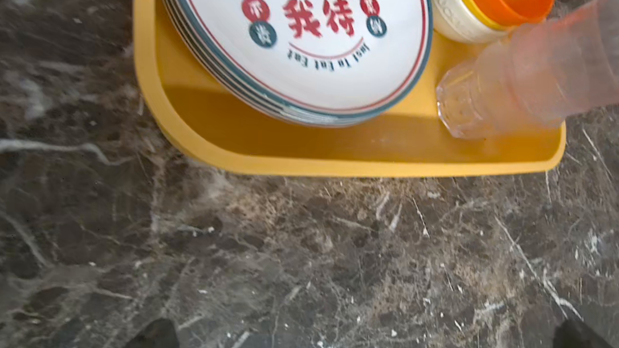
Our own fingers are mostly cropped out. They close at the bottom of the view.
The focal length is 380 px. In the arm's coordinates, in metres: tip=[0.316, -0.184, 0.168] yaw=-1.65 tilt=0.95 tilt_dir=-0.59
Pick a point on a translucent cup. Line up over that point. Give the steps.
Translucent cup: at (562, 66)
Spot straight below the gripper: (200, 299)
Error right in the image ≈ 0.199 m
Error up in the image ≈ 0.142 m
Image right, in the arm's axes = (cos(yaw), sin(yaw)) = (cos(-1.65), sin(-1.65)) = (-0.079, -0.997)
Image up, in the arm's axes = (-sin(yaw), cos(yaw)) = (0.997, -0.079)
Move = error right * image right + error up * image up = 0.199 * (-0.079, -0.997) + 0.142 * (0.997, -0.079) = (0.126, -0.210) m
Target = tip + move = (0.316, -0.184) + (0.126, -0.210) = (0.442, -0.394) m
Length of the move = sqrt(0.126^2 + (-0.210)^2) = 0.245 m
Lined up before moving (within 0.02 m)? 0.245 >= 0.02, so no
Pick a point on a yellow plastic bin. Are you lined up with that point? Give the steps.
Yellow plastic bin: at (399, 145)
Spot straight below the gripper: (200, 299)
Error right in the image ≈ 0.145 m
Error up in the image ≈ 0.107 m
Image right, in the arm's axes = (cos(yaw), sin(yaw)) = (cos(-1.65), sin(-1.65)) = (-0.079, -0.997)
Image up, in the arm's axes = (-sin(yaw), cos(yaw)) = (0.997, -0.079)
Move = error right * image right + error up * image up = 0.145 * (-0.079, -0.997) + 0.107 * (0.997, -0.079) = (0.095, -0.153) m
Target = tip + move = (0.316, -0.184) + (0.095, -0.153) = (0.411, -0.337) m
Length of the move = sqrt(0.095^2 + (-0.153)^2) = 0.180 m
Lined up (within 0.02 m)? 0.180 >= 0.02, so no
